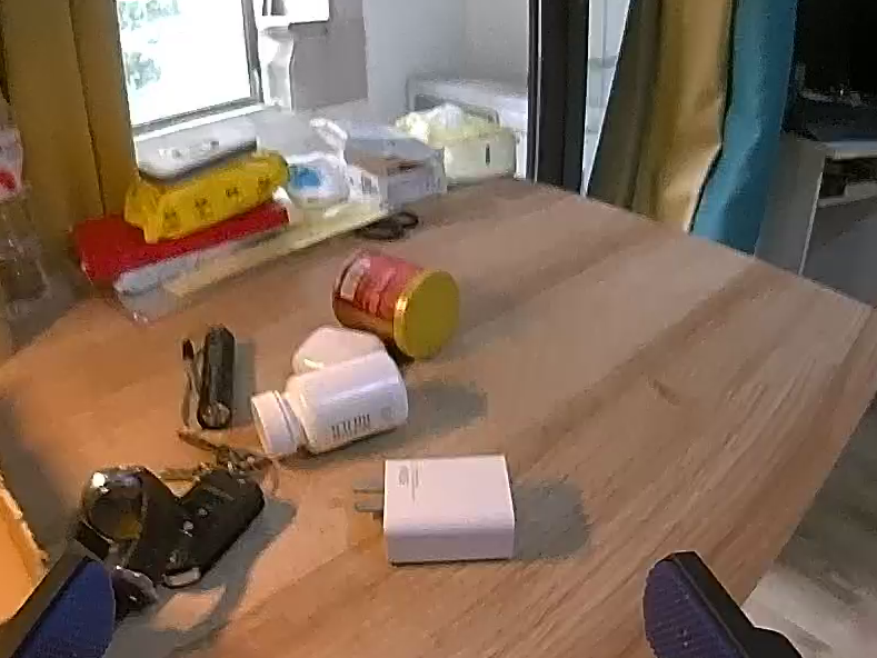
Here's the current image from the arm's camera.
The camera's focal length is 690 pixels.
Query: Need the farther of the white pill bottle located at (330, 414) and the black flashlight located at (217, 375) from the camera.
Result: the black flashlight
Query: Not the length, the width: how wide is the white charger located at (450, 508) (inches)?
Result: about 2.3 in
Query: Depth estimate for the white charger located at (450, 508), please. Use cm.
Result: about 29.0 cm
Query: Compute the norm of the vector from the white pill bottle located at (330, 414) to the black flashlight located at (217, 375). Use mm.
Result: about 100 mm
